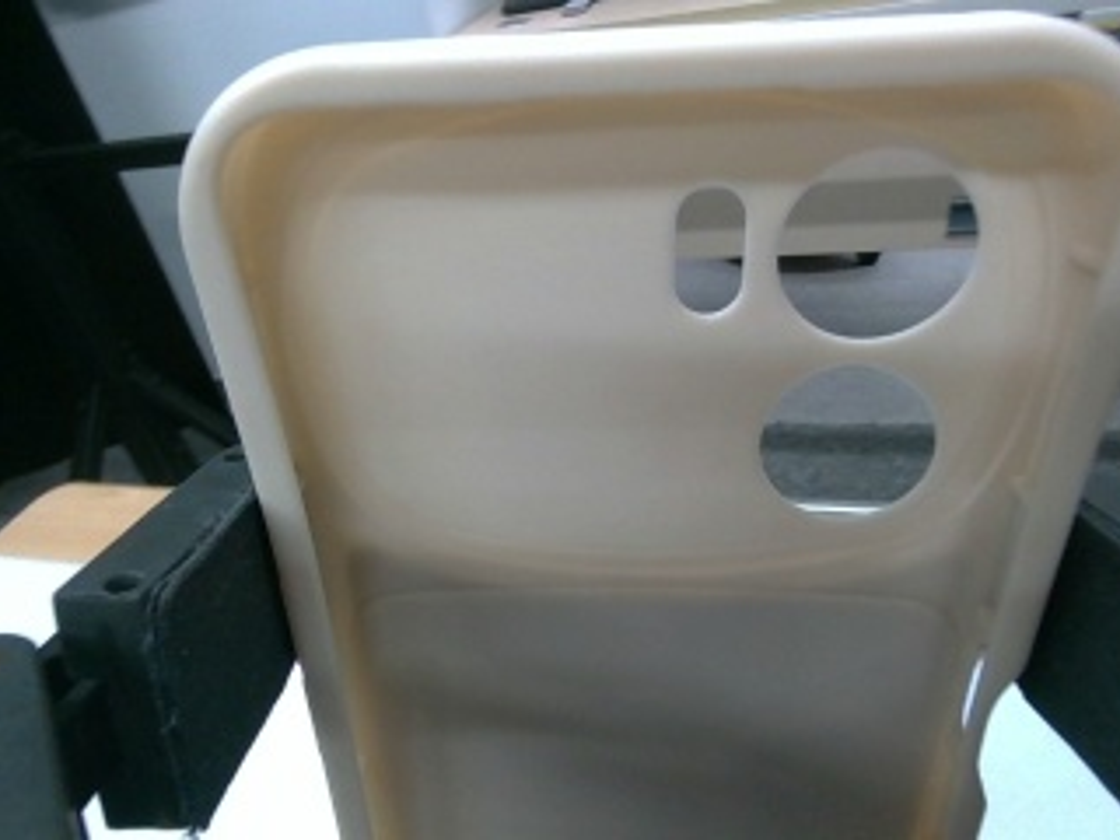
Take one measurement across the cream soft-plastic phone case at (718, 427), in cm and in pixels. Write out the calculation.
Real size: about 7.8 cm
Edge pixels: (239, 427), (1100, 427)
Apparent size = 1100 - 239 = 861 px
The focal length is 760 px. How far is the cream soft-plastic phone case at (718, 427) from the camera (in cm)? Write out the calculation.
Depth = focal length * real size / apparent size = 760 * 7.8 / 861 = 6.9 cm
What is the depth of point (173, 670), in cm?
6.5
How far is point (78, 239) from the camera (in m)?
1.334
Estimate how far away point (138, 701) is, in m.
0.065
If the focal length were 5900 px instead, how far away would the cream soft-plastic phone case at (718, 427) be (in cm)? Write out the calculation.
Depth = focal length * real size / apparent size = 5900 * 7.8 / 861 = 53.4 cm
